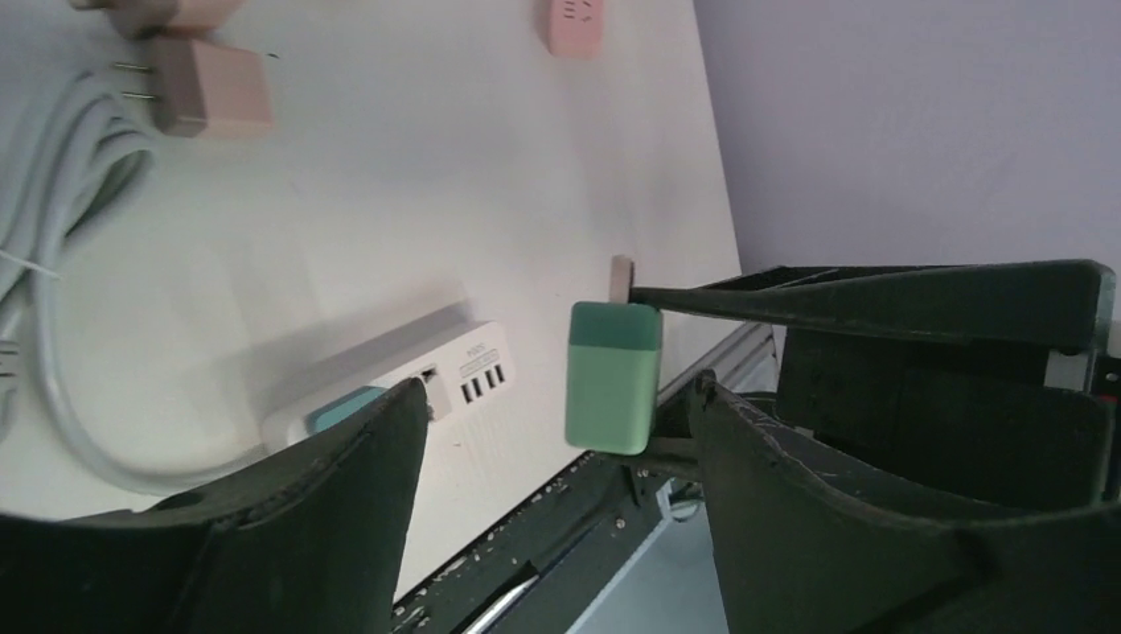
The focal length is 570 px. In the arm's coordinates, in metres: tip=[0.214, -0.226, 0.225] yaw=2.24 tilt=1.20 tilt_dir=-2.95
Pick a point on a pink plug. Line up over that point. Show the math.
Pink plug: at (582, 46)
Spot straight below the gripper: (236, 383)
Offset right in the image ≈ 0.248 m
Offset up in the image ≈ 0.283 m
Image right, in the arm's axes = (cos(yaw), sin(yaw)) = (cos(2.24), sin(2.24)) = (-0.620, 0.784)
Image up, in the arm's axes = (-sin(yaw), cos(yaw)) = (-0.784, -0.620)
Move = offset right × image right + offset up × image up = 0.248 × (-0.620, 0.784) + 0.283 × (-0.784, -0.620) = (-0.376, 0.019) m
New position = tip + move = (0.214, -0.226) + (-0.376, 0.019) = (-0.162, -0.207) m
Distance to move = √((-0.376)² + 0.019²) = 0.376 m
Lined up before the move (within 0.02 m)? 0.376 ≥ 0.02, so no
